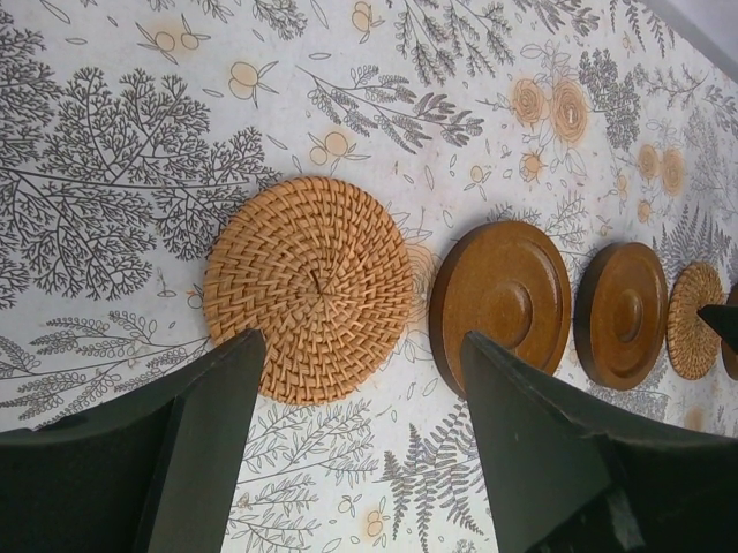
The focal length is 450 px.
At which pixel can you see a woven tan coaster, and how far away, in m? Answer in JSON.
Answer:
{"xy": [308, 301], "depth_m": 0.194}

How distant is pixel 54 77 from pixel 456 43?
18.6cm

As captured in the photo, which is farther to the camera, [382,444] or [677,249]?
[677,249]

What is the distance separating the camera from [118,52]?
155mm

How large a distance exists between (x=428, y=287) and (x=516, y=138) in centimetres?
11.0

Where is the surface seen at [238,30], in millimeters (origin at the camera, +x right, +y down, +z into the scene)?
(-53, -101, 177)

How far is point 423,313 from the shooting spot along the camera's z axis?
0.24 m

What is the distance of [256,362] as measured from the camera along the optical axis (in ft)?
0.46

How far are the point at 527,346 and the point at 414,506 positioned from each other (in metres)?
0.11

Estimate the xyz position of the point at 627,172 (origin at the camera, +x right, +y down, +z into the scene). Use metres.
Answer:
(0.193, -0.084, 0.335)

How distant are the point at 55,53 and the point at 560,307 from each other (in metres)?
0.28

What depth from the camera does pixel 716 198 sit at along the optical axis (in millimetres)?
421

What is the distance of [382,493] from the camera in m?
0.23

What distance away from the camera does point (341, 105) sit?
0.20 m

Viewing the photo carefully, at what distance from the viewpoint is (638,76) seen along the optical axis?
1.106 ft

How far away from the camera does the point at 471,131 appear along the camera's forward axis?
24.7cm

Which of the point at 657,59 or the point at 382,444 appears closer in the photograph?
the point at 382,444

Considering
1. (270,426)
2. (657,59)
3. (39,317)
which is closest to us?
(39,317)
